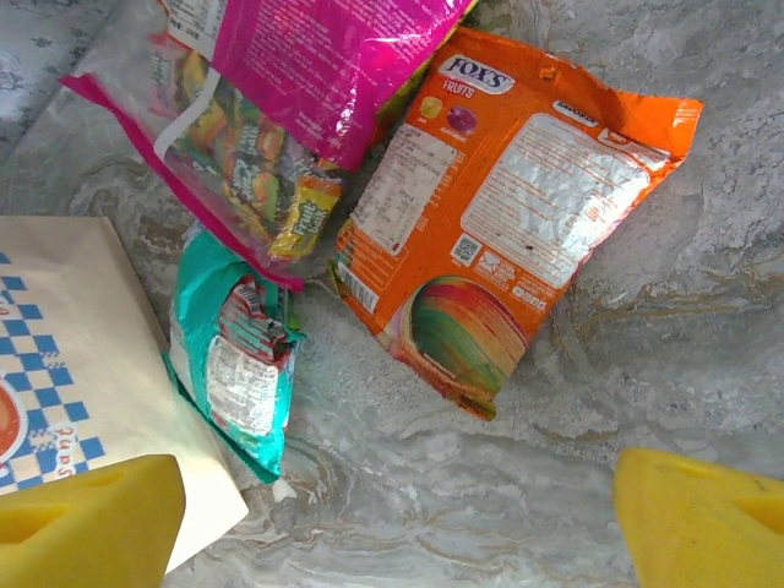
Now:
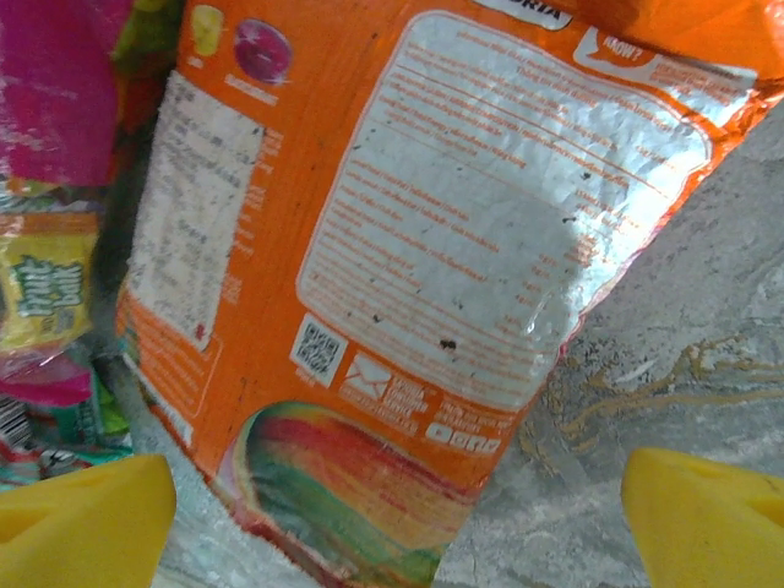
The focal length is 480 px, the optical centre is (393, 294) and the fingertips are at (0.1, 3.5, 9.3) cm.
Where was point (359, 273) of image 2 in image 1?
[493, 214]
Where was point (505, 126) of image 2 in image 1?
[566, 160]
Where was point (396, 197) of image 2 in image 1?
[515, 183]
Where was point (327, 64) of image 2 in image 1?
[492, 128]
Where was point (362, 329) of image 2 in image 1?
[490, 239]
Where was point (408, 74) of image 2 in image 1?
[528, 136]
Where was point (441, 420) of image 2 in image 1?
[520, 285]
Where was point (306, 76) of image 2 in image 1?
[482, 131]
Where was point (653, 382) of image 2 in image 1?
[626, 304]
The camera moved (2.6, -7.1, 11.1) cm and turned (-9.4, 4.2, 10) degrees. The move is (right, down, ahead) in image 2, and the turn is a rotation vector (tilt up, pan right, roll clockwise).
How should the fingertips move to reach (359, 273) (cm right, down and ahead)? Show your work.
Same point in image 1: (493, 214)
Lens distortion: small
With the camera's turn undone = (493, 214) rotated by (9.4, -4.2, -10) degrees = (438, 118)
Disparity in y = 118 - 273 = -155 px
Pixels from centre = 118 - 294 = -176 px
Depth = (focal length * move down - pixels from centre * move ahead) / disparity = (480 * (-7.1) - (-176) * 11.1) / (-155) = (-3408 - (-1953.6)) / (-155) = -1454.4 / (-155) = 9.4 cm
Right of the camera = (x - centre x) * depth / focal length = (359 - 393) * 9.4 / 480 = -0.7 cm
Down from the camera = (y - centre y) * depth / focal length = (273 - 294) * 9.4 / 480 = -0.4 cm
From the fingertips = (right, down, depth) - fingertips = (-0.7, -0.4, 9.4) - (0.1, 3.5, 9.3) = (-0.8, -3.9, 0.1) cm
If I closed now, would that point be between the fingertips? no
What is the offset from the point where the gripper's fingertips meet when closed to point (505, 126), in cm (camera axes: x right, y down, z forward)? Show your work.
Same point in image 1: (566, 160)
Lens distortion: small
With the camera's turn undone = (566, 160) rotated by (9.4, -4.2, -10) degrees = (504, 48)
Disparity in y = 48 - 126 = -78 px
Pixels from centre = 48 - 294 = -246 px
Depth = (focal length * move down - pixels from centre * move ahead) / disparity = (480 * (-7.1) - (-246) * 11.1) / (-78) = (-3408 - (-2730.6)) / (-78) = -677.4 / (-78) = 8.7 cm
Right of the camera = (x - centre x) * depth / focal length = (505 - 393) * 8.7 / 480 = 2.0 cm
Down from the camera = (y - centre y) * depth / focal length = (126 - 294) * 8.7 / 480 = -3.0 cm
From the fingertips = (right, down, depth) - fingertips = (2.0, -3.0, 8.7) - (0.1, 3.5, 9.3) = (1.9, -6.5, -0.6) cm
If I closed now, would that point be between the fingertips? no
